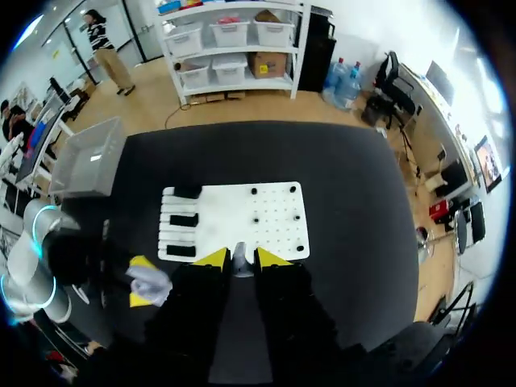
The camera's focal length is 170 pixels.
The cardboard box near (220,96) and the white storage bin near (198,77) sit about 30.8 cm from each other.
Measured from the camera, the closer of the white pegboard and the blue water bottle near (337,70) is the white pegboard.
